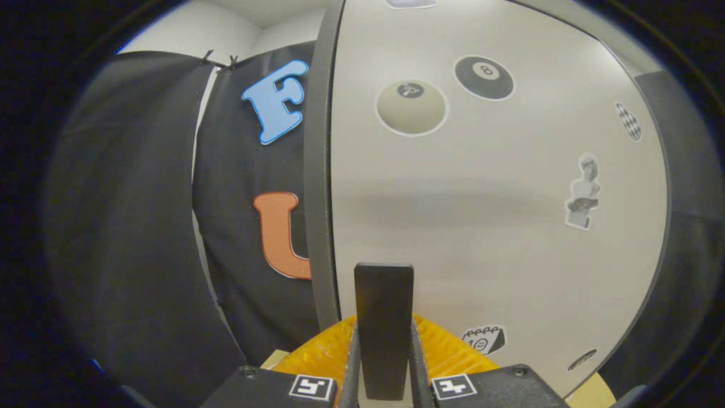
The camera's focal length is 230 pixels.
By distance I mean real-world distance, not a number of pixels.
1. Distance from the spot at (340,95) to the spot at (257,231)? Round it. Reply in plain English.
A string stretched from the spot at (257,231) to the spot at (340,95) would measure 60 cm.
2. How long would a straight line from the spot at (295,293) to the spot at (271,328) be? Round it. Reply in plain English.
The estimated distance from the spot at (271,328) to the spot at (295,293) is 22 cm.
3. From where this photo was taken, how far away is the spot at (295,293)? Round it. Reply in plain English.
The spot at (295,293) sits 61 cm from the camera.
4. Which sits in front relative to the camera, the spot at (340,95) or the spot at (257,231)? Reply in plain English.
In this photo, of the spot at (340,95) and the spot at (257,231), the one closer to the camera is the spot at (340,95).
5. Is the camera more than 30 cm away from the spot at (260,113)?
yes
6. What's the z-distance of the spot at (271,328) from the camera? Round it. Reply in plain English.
The estimated depth of the spot at (271,328) from the camera is 64 cm.
